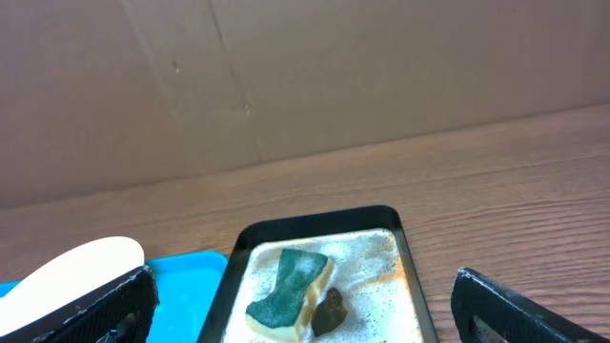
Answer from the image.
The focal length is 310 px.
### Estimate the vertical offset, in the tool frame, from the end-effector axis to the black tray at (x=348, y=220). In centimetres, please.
down by 13.6 centimetres

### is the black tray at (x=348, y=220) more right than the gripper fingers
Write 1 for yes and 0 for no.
1

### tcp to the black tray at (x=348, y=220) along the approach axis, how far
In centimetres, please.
23.9 centimetres

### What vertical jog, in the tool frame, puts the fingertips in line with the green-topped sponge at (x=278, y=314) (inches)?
down by 6.0 inches

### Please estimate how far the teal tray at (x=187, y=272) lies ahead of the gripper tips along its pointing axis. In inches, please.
8.9 inches

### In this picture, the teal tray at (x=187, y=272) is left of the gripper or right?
left

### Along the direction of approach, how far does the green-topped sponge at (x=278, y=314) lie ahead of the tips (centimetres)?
11.8 centimetres

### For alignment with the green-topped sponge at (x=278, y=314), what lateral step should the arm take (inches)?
left by 0.8 inches

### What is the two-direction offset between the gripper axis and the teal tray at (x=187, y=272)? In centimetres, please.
left by 14.6 centimetres; down by 20.8 centimetres

